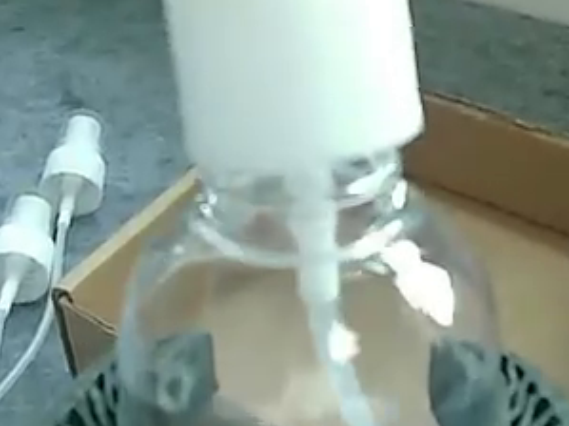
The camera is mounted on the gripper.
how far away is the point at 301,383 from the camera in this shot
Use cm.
8.8 cm.
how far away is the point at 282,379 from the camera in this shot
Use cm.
8.8 cm.
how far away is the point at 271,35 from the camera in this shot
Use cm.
7.7 cm.
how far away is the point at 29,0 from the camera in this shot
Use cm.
46.3 cm.
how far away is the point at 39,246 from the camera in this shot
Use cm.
29.2 cm.
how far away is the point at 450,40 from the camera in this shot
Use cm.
44.3 cm.
